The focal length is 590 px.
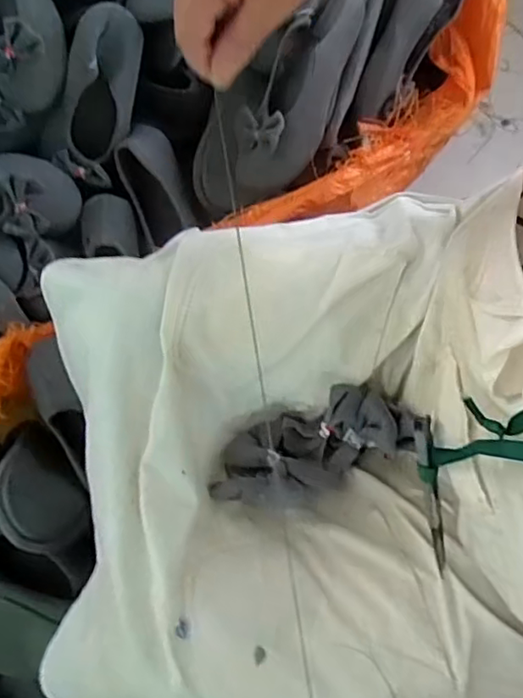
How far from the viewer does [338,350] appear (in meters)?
0.445

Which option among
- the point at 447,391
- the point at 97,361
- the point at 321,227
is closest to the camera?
the point at 447,391

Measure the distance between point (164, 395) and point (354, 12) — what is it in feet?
1.552

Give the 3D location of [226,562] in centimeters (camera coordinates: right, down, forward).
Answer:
(-2.3, 13.9, 40.6)

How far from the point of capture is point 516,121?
98.3 cm

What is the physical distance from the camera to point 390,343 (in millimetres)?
441

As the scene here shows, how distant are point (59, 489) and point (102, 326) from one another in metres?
0.287

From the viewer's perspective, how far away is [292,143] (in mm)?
634

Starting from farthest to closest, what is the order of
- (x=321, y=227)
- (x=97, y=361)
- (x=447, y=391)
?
1. (x=321, y=227)
2. (x=97, y=361)
3. (x=447, y=391)

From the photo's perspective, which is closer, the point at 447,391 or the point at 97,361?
the point at 447,391

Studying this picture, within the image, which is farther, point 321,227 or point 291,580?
point 321,227

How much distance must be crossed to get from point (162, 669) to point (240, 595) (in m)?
0.062

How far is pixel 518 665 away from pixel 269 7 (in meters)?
0.438

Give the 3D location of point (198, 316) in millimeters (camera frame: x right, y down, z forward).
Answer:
(-45, -24, 423)

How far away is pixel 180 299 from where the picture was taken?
434 mm

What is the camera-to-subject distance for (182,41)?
356 mm

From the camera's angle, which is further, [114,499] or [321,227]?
[321,227]

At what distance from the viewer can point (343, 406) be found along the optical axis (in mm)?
446

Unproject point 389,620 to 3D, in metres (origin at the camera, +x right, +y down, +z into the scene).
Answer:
(0.082, 0.172, 0.400)

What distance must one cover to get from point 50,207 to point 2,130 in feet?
0.352

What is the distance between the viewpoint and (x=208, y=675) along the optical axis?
384mm

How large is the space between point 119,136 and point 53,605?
510 mm

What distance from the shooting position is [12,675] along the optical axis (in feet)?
1.996
